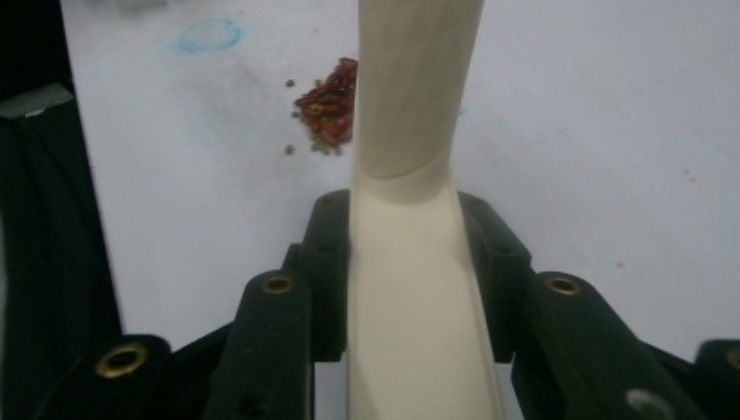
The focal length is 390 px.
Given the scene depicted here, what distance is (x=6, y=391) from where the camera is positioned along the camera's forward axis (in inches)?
8.28

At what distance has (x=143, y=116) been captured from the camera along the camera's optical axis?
0.886 ft

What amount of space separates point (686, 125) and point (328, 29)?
26.3 centimetres

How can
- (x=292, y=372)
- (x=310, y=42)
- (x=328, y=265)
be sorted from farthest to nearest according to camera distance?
1. (x=310, y=42)
2. (x=328, y=265)
3. (x=292, y=372)

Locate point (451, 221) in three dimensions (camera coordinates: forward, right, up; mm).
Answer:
(94, 19, -3)

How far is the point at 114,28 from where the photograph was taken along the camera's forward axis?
0.326 m

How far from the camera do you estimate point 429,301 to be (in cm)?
8.1

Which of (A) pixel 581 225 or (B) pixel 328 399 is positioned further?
(A) pixel 581 225

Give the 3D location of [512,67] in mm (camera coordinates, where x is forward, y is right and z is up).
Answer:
(288, 104, 104)

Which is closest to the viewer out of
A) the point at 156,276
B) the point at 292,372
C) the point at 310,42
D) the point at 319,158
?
the point at 292,372

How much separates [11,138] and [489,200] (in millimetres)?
384

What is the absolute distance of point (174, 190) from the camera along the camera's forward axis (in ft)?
0.774

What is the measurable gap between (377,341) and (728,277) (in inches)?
8.71

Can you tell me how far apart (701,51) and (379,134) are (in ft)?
1.091

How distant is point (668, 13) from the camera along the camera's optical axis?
1.043 ft

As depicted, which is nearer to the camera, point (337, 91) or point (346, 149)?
point (346, 149)

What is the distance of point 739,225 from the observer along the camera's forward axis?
0.712ft

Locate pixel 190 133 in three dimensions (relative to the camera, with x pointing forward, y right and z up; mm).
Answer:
(261, -120, 51)

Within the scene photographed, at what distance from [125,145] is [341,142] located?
0.143m

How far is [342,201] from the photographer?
0.105m

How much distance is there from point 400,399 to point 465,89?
0.247m

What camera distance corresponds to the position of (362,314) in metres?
0.080

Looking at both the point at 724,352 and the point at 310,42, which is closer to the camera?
the point at 724,352
